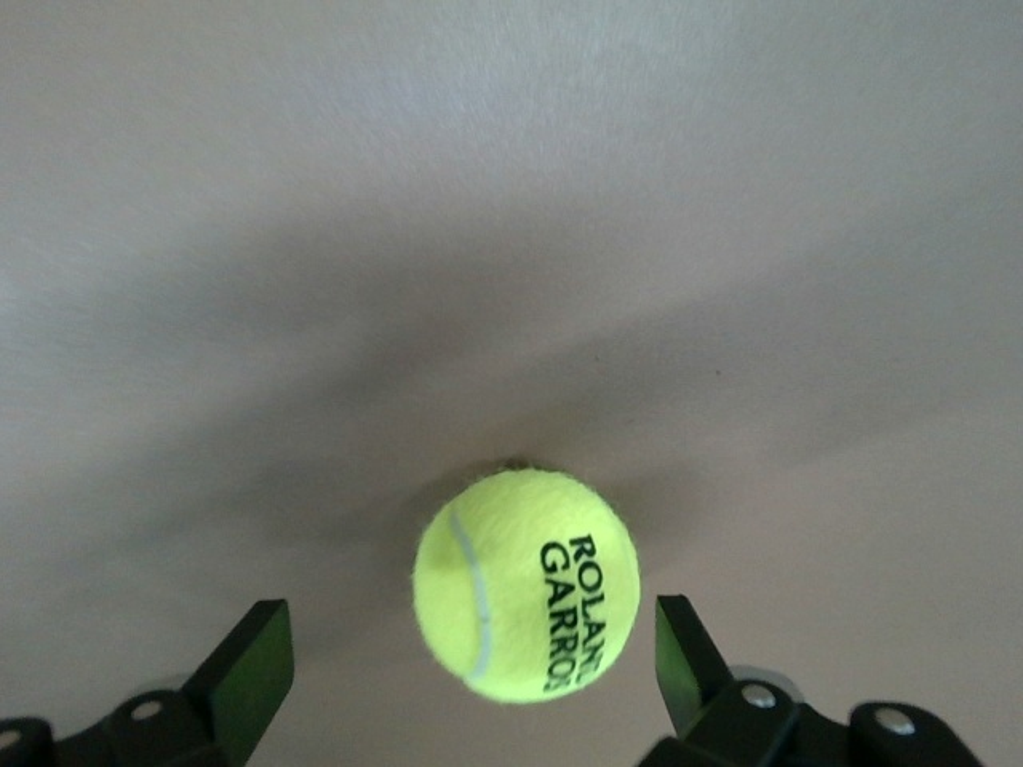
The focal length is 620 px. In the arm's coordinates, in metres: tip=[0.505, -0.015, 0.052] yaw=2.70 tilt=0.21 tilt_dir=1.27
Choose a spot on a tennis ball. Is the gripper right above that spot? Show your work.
Tennis ball: at (528, 566)
Going straight down, the gripper lands at: (475, 597)
Offset right in the image ≈ 0.015 m
Offset up in the image ≈ 0.007 m
Image right, in the arm's axes = (cos(yaw), sin(yaw)) = (cos(2.70), sin(2.70)) = (-0.904, 0.427)
Image up, in the arm's axes = (-sin(yaw), cos(yaw)) = (-0.427, -0.904)
Move = offset right × image right + offset up × image up = 0.015 × (-0.904, 0.427) + 0.007 × (-0.427, -0.904) = (-0.017, 0.000) m
Target = tip + move = (0.505, -0.015) + (-0.017, 0.000) = (0.488, -0.015) m
Distance to move = √((-0.017)² + 0.000²) = 0.017 m
Lined up (within 0.02 m)? 0.017 < 0.02, so yes
